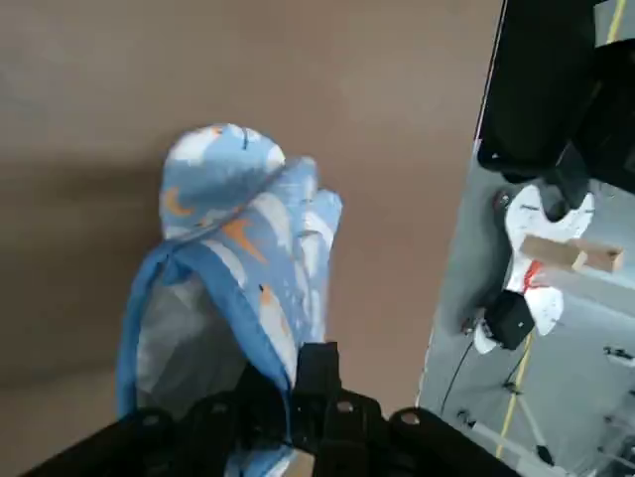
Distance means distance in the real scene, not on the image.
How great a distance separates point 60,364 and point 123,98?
210 mm

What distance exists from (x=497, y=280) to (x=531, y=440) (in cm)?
161.6

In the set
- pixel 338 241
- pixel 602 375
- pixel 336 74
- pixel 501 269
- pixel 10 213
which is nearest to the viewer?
pixel 10 213

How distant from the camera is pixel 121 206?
29.2 centimetres

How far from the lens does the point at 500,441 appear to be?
215.4 cm

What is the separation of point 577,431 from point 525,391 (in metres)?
1.412

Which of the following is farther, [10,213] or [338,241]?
[338,241]

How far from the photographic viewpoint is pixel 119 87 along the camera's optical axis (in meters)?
0.270

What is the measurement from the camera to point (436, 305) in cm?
53.9

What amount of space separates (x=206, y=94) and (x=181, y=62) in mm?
29

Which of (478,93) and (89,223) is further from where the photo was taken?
(478,93)

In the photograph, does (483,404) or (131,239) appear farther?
(483,404)

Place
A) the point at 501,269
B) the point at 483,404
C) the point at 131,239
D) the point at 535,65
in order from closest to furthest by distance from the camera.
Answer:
the point at 131,239 → the point at 535,65 → the point at 501,269 → the point at 483,404

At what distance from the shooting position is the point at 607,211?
2.346 meters

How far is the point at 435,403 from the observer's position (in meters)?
2.007

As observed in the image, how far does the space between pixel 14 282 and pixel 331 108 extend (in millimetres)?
292

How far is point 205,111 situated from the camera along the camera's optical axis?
0.306 metres

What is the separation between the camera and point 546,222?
1852 millimetres

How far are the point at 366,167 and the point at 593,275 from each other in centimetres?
189.5

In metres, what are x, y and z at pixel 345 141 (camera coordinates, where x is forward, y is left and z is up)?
(0.384, -0.025, 0.101)

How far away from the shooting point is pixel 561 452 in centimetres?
329.5

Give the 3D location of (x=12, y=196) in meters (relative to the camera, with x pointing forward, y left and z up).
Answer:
(0.255, 0.206, 0.031)

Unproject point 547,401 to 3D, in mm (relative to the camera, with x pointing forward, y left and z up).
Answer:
(2821, -1681, -1181)
